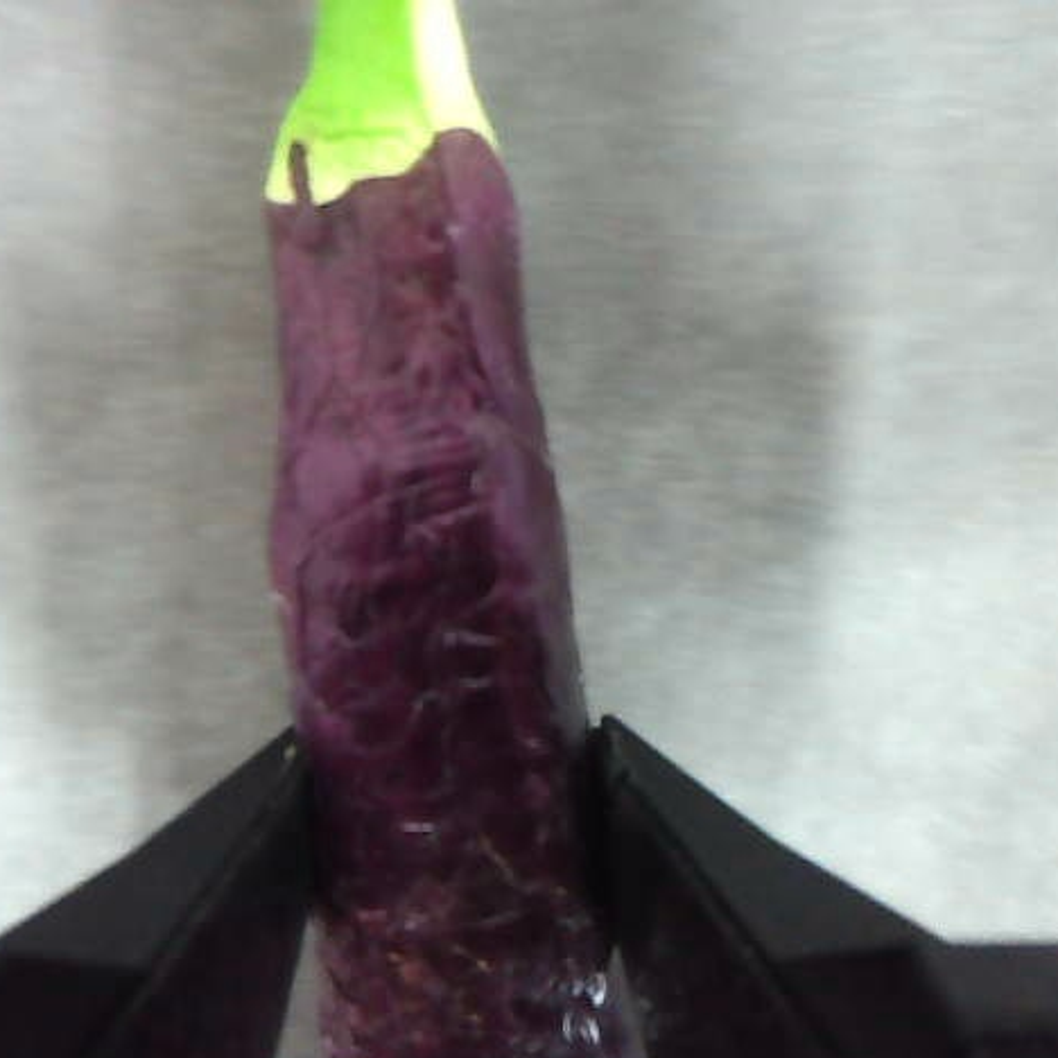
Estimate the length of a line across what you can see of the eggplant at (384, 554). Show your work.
True size ≈ 3.2 cm
Edge pixels: (272, 570), (563, 529)
Apparent size = √((563 - 272)² + (570 - 529)²) = 294 px
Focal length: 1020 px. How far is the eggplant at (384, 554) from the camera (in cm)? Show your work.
Depth = focal length · true size / apparent size = 1020 · 3.2 / 294 = 11.1 cm
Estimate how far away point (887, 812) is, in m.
0.155
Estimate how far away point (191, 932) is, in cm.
8.1
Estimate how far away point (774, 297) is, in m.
0.143
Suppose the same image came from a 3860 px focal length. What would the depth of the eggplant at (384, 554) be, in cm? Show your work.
Depth = focal length · true size / apparent size = 3860 · 3.2 / 294 = 42.0 cm
